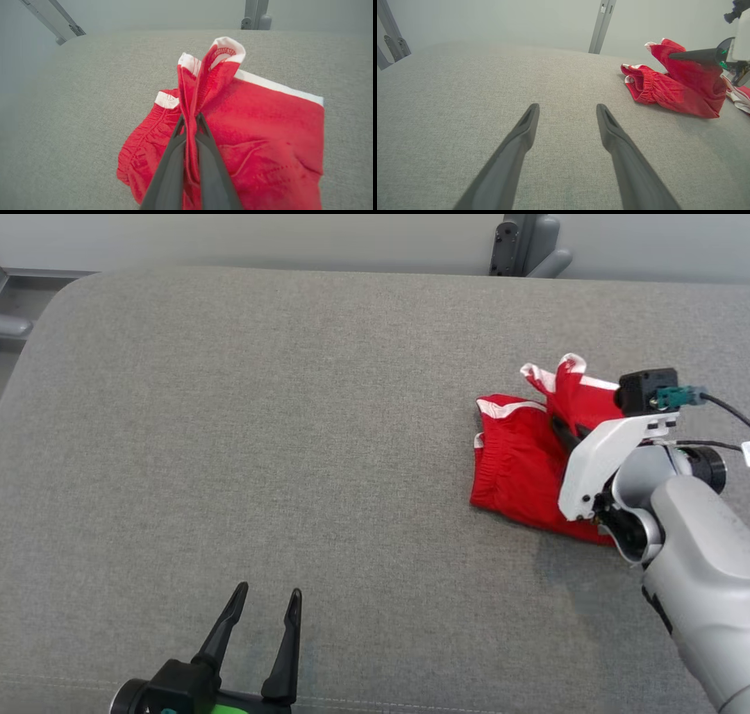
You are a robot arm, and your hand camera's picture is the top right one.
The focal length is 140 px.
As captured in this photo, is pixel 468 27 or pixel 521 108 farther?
pixel 468 27

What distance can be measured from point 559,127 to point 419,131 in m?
0.176

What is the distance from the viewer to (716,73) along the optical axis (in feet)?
0.726

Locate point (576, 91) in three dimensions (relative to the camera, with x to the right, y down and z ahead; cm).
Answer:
(2.3, -1.8, 27.0)

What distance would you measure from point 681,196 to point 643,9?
72.3cm

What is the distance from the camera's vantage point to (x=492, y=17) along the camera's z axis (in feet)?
1.977

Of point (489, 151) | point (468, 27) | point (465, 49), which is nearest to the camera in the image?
point (489, 151)

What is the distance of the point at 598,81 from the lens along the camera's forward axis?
12.23 inches

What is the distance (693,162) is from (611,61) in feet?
0.967

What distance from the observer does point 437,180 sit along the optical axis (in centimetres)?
13.7

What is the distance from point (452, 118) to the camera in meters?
0.187

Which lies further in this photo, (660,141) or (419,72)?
(419,72)

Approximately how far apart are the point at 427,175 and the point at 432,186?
0.047ft

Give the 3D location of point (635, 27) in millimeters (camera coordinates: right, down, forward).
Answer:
(338, -349, 665)

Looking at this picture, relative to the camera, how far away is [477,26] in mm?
614

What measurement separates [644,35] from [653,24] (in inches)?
2.39

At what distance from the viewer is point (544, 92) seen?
0.836 feet

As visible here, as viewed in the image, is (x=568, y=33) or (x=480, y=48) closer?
(x=480, y=48)

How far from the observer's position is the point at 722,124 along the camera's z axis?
27.0 cm

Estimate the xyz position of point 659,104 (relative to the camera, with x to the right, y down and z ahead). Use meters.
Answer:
(0.192, 0.007, 0.282)

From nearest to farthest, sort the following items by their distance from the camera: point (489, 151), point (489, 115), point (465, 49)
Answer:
point (489, 151), point (489, 115), point (465, 49)

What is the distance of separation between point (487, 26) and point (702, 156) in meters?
0.808

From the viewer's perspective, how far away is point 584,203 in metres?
0.149
